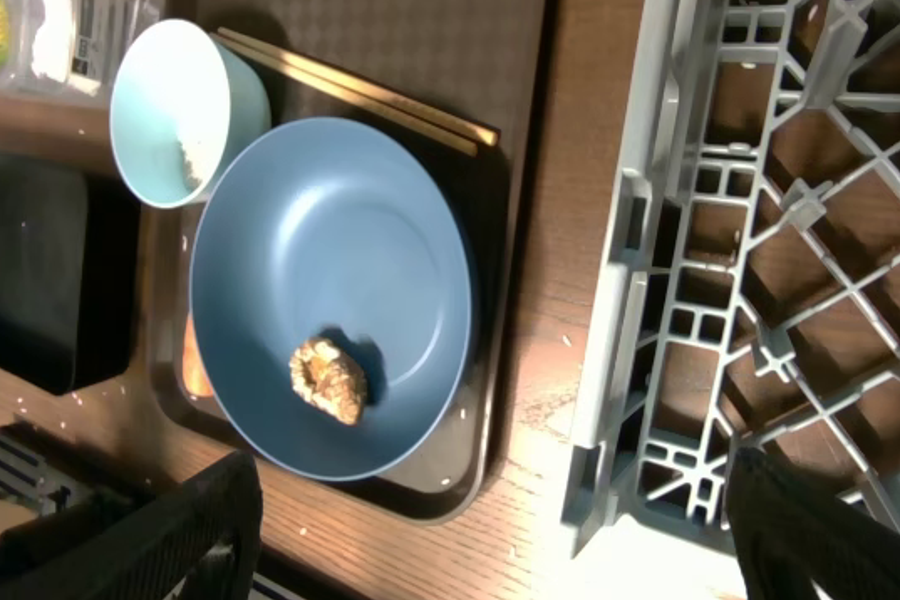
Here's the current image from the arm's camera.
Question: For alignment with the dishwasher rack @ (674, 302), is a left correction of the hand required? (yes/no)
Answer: No

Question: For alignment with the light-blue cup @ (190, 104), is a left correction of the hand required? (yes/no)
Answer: Yes

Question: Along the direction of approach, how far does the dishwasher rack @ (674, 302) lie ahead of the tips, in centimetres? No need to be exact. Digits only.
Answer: 16

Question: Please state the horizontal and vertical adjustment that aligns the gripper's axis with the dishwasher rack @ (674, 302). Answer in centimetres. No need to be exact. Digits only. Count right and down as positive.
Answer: 8, 4

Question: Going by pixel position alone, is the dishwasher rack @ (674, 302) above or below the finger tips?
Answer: Above

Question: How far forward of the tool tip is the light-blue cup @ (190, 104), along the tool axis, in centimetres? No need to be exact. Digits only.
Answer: 35

